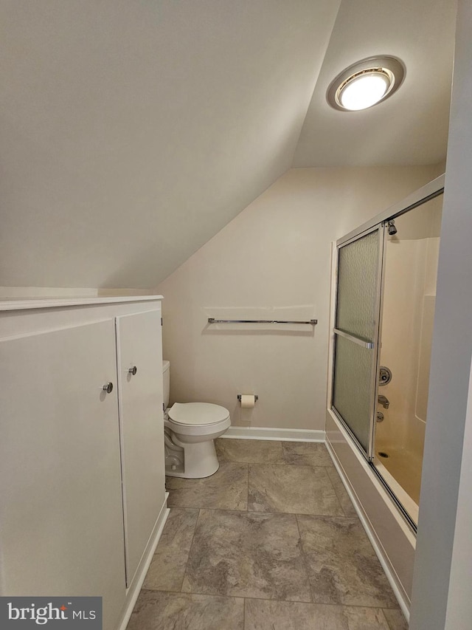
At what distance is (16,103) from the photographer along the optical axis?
43 cm

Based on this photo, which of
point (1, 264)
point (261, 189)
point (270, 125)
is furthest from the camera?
point (261, 189)

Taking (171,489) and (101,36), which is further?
(171,489)

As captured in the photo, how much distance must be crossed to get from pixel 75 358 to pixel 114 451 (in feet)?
1.28

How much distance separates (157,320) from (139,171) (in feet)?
2.17

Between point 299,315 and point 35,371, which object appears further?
point 299,315

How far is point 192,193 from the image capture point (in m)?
1.17

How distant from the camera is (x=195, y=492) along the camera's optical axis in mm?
1532

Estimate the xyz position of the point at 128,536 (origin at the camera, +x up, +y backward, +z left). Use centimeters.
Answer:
(-83, -91, 40)

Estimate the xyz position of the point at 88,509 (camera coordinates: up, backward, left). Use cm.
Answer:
(-53, -67, 41)

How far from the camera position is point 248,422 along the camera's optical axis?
2.12 meters

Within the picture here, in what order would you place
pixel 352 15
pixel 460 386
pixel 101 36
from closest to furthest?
pixel 101 36
pixel 460 386
pixel 352 15

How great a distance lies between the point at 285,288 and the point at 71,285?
1.47 m

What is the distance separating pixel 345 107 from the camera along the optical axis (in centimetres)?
127

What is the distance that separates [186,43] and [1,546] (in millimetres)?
1087

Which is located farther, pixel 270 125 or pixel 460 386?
pixel 270 125

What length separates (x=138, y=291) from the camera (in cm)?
184

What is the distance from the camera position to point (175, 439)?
1.66 metres

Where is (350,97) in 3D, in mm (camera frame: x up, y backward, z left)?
(1073, -1201, -566)

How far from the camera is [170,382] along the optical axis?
2.12 m

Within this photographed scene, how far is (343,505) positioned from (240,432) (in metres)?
0.91

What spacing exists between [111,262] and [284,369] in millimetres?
1523

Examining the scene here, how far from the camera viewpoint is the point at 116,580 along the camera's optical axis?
0.83m
